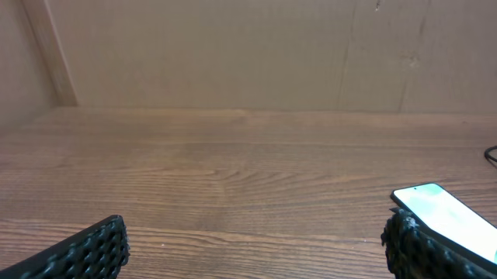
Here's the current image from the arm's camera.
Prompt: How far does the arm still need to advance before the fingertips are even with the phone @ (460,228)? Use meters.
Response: Approximately 0.146 meters.

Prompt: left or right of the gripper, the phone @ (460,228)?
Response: Looks like right.

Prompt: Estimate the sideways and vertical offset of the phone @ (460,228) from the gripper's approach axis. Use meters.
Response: It's 0.246 meters to the right and 0.148 meters down in the gripper's frame.

